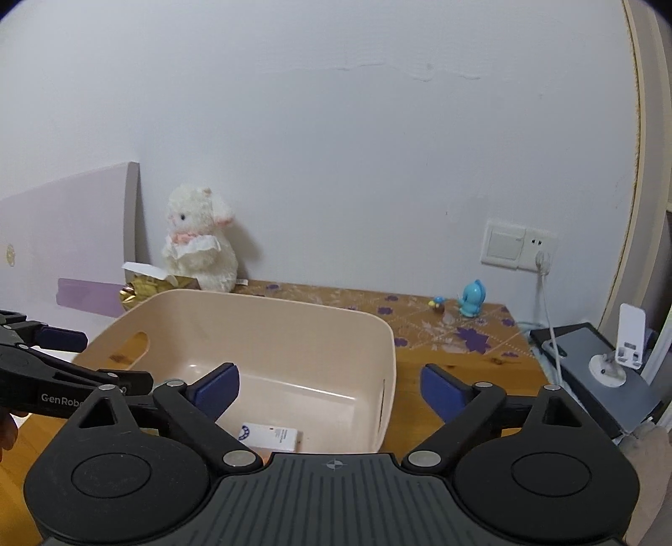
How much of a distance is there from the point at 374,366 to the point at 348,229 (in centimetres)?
35.3

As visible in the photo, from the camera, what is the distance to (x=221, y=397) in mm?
112

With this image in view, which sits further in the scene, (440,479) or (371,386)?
(371,386)

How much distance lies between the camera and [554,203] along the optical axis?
521 mm

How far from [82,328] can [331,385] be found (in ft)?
2.720

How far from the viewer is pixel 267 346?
1.258ft

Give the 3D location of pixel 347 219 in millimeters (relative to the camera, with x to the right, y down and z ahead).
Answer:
(30, -151, 616)

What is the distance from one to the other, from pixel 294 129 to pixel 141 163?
398mm

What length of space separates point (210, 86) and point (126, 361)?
56.5 cm

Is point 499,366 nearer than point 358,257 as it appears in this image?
Yes

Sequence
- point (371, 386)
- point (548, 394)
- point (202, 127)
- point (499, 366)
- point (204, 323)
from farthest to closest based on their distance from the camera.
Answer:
point (202, 127), point (499, 366), point (204, 323), point (371, 386), point (548, 394)

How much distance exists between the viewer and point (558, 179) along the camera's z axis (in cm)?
49.7

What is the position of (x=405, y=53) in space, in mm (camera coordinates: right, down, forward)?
(137, -456, 451)

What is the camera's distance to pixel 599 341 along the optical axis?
52.9 cm

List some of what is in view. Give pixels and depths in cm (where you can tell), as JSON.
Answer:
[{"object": "white plush lamb", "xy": [197, 248], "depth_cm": 54.2}, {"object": "white stand", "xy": [605, 365]}, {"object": "white card box", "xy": [271, 437], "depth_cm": 30.2}, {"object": "beige plastic basin", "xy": [293, 313], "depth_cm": 35.9}, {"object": "blue figurine", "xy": [472, 298], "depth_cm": 56.0}]

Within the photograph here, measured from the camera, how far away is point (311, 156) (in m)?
0.571

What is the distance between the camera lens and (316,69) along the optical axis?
0.490 meters

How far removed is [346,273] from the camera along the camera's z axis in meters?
0.666
